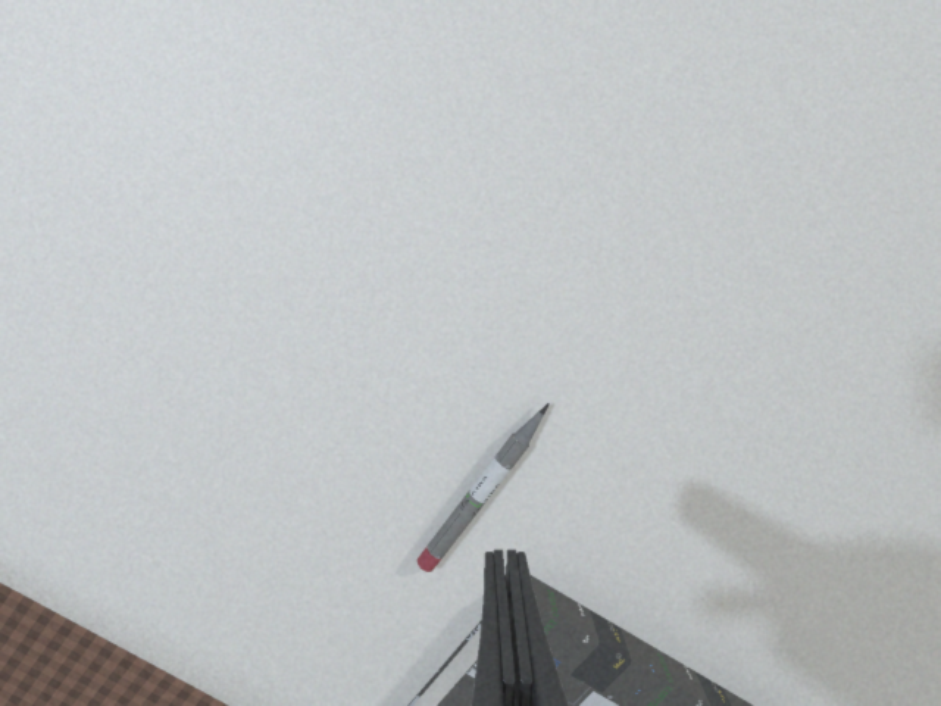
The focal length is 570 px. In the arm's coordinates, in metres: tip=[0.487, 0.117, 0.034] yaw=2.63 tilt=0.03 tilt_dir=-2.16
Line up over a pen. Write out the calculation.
Pen: at (480, 493)
Spot straight below the gripper: (483, 378)
Error right in the picture ≈ 0.000 m
Error up in the picture ≈ -0.053 m
Picture right, in the arm's axes = (cos(yaw), sin(yaw)) = (cos(2.63), sin(2.63)) = (-0.872, 0.490)
Picture up, in the arm's axes = (-sin(yaw), cos(yaw)) = (-0.490, -0.872)
Move = error right × picture right + error up × picture up = 0.000 × (-0.872, 0.490) + (-0.053) × (-0.490, -0.872) = (0.026, 0.046) m
New position = tip + move = (0.487, 0.117) + (0.026, 0.046) = (0.513, 0.163) m
Distance to move = √(0.026² + 0.046²) = 0.053 m
Lined up before the move (within 0.02 m)? 0.053 ≥ 0.02, so no
